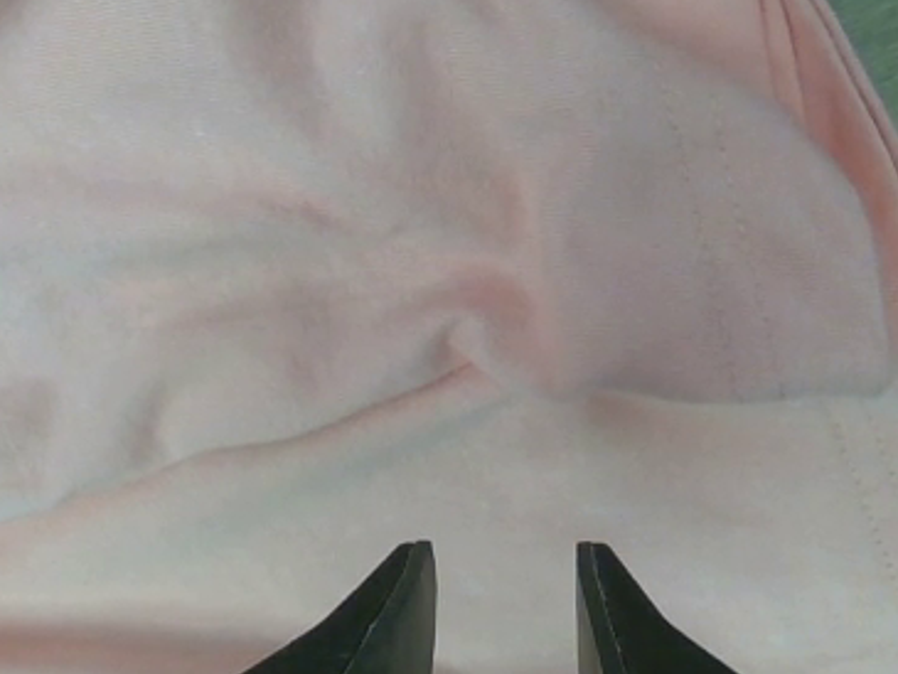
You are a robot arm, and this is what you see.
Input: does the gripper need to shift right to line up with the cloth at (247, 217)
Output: No.
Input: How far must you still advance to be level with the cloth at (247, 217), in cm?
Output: Approximately 6.8 centimeters.
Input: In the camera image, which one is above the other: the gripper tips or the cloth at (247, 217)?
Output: The cloth at (247, 217).
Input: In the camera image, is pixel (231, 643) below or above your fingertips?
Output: Below.
